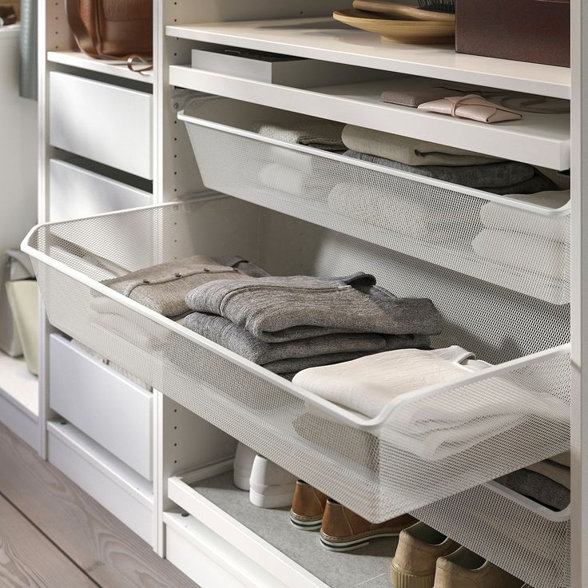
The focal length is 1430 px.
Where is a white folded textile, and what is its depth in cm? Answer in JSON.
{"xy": [439, 409], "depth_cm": 194.1}
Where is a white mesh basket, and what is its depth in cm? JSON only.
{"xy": [267, 400], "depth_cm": 207.9}
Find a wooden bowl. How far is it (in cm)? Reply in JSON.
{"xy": [399, 27], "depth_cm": 240.9}
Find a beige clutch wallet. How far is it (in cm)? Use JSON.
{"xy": [471, 109], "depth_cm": 216.7}
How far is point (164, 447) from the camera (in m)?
3.00
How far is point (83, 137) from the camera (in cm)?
310.0
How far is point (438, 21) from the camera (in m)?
2.40
